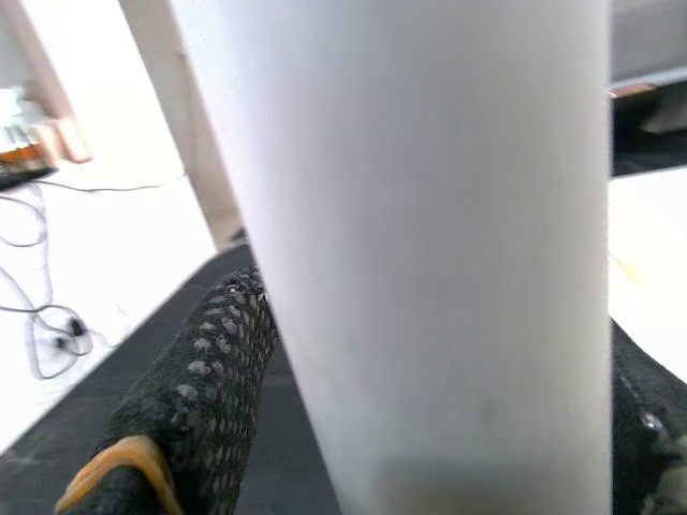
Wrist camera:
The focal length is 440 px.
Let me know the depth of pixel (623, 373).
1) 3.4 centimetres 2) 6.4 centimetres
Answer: 2) 6.4 centimetres
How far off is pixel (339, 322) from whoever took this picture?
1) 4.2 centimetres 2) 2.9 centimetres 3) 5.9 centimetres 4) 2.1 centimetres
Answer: 3) 5.9 centimetres
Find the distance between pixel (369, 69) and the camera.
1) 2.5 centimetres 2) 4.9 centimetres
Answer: 2) 4.9 centimetres
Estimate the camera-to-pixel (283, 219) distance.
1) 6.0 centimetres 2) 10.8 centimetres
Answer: 1) 6.0 centimetres
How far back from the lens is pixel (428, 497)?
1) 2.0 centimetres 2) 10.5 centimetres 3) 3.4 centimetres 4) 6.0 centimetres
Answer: 4) 6.0 centimetres
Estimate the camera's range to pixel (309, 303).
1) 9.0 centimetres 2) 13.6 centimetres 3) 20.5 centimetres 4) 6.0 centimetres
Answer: 4) 6.0 centimetres
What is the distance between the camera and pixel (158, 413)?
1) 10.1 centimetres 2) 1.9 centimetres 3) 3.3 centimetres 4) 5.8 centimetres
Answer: 4) 5.8 centimetres
